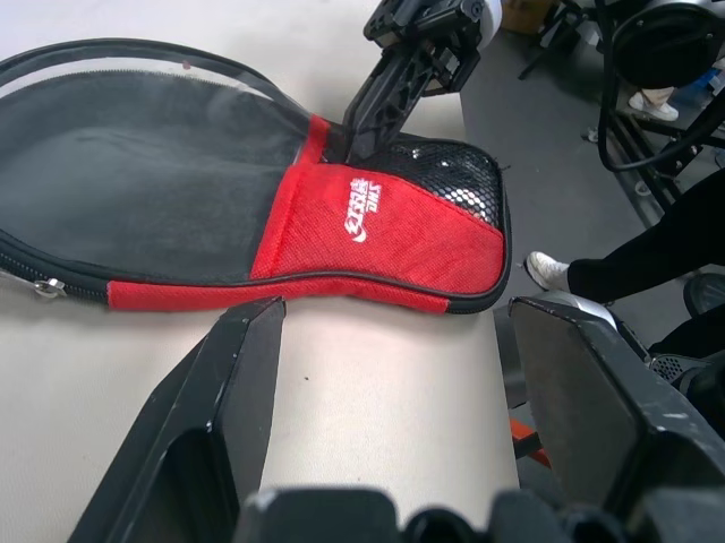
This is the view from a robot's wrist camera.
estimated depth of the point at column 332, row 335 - 19.6 centimeters.
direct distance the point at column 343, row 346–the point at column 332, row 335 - 0.7 centimeters.
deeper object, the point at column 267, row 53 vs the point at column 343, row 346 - The point at column 267, row 53.
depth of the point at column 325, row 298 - 20.7 centimeters.
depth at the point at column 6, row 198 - 18.2 centimeters.
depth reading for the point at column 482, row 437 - 18.2 centimeters.
